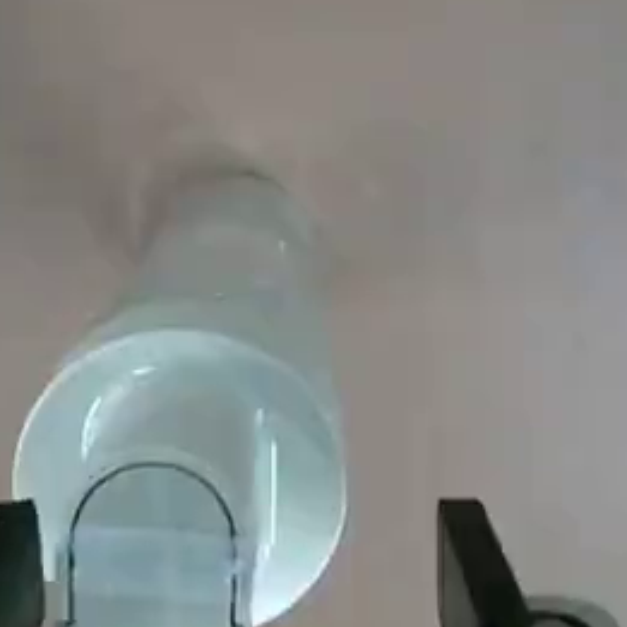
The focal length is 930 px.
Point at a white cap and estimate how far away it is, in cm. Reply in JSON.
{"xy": [152, 575], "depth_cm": 13.5}
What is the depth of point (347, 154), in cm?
37.7
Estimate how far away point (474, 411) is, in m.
0.395
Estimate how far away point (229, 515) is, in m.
0.137
